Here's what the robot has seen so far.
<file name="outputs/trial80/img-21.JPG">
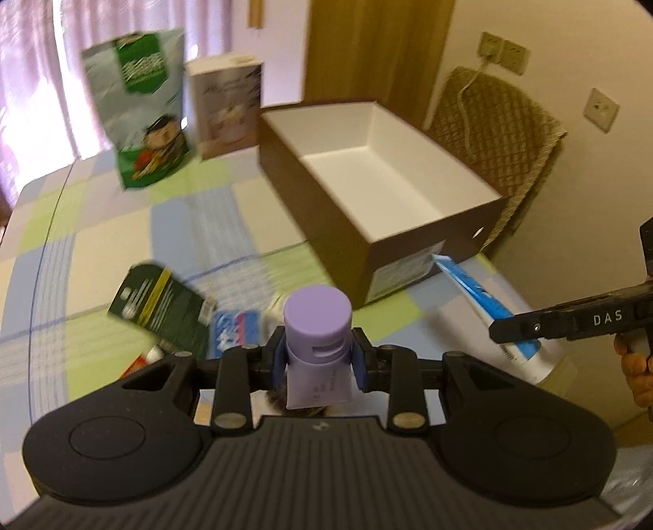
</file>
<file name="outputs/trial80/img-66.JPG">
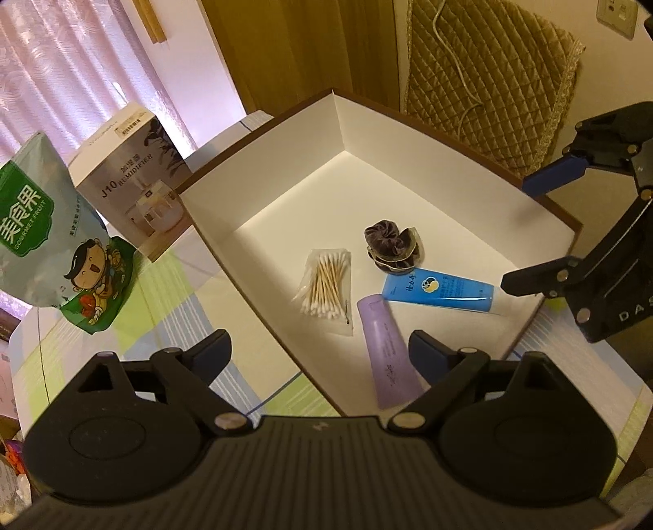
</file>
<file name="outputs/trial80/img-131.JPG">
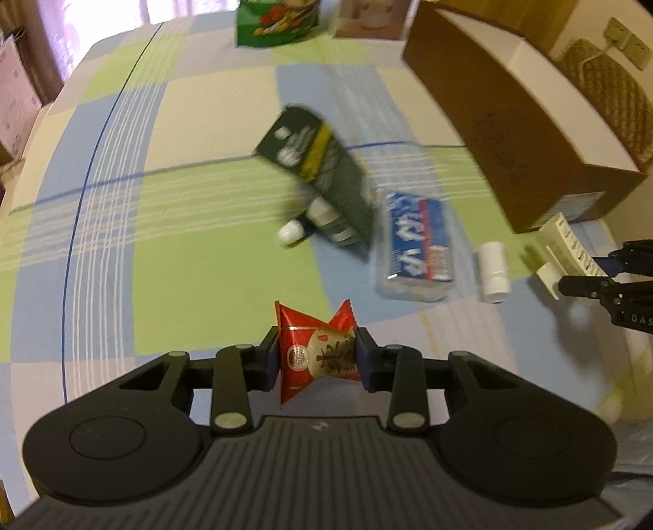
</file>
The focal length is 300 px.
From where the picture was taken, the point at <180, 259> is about 8.4 inches away.
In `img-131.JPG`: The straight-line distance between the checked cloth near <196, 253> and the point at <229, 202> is 2.0 inches.
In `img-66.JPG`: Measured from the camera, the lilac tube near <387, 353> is 10.4 inches away.
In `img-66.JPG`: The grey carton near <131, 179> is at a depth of 12.2 inches.
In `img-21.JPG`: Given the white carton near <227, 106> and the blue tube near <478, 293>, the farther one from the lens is the white carton.
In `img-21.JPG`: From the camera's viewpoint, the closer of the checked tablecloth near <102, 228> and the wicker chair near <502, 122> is the checked tablecloth.
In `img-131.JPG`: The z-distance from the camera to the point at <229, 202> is 9.4 inches.
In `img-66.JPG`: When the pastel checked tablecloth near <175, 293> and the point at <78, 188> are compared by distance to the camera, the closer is the point at <78, 188>.
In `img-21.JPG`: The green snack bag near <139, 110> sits 14.7 inches from the camera.
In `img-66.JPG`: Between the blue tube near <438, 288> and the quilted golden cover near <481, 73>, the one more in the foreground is the blue tube.
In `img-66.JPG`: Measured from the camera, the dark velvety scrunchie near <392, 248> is 12.0 inches away.
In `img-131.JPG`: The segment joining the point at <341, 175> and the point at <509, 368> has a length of 8.1 inches.
